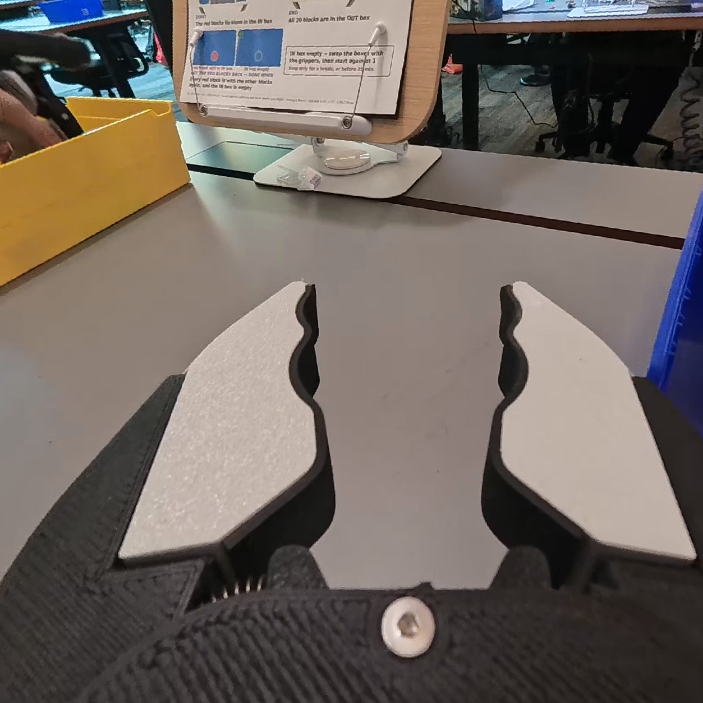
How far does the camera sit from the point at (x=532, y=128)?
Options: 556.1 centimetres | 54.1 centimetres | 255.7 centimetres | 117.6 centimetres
255.7 centimetres

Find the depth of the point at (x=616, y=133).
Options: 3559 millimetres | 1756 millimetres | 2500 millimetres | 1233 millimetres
1756 millimetres

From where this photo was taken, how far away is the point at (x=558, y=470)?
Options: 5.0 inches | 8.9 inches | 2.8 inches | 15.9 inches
2.8 inches

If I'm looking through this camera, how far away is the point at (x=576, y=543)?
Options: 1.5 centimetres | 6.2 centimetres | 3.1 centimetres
6.2 centimetres

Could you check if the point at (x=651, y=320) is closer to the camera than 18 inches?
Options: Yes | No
Yes

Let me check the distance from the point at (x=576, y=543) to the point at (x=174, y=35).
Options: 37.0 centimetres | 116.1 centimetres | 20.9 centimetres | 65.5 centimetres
65.5 centimetres

